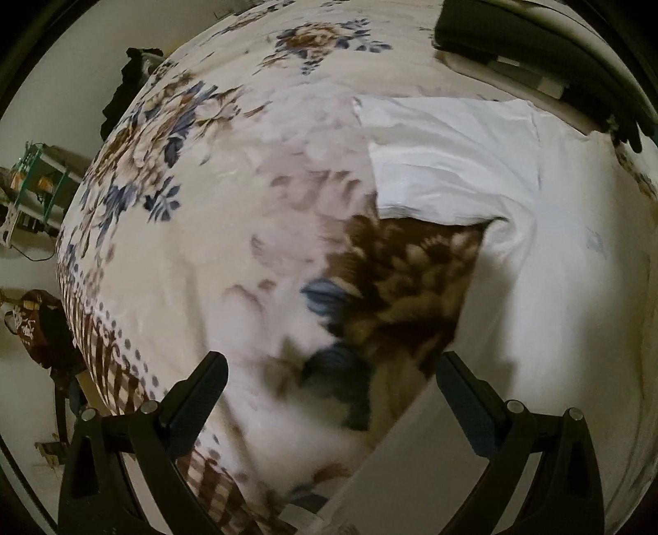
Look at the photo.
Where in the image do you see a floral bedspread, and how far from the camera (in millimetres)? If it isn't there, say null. (x=197, y=230), 197 mm
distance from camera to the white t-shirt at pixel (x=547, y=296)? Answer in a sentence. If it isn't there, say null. It's 131 mm away.
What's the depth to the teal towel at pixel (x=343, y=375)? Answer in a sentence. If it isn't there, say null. null
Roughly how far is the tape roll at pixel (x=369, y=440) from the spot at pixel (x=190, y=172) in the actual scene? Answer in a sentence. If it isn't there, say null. null
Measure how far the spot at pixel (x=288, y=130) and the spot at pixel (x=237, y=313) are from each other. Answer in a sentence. They're about 171 mm apart.
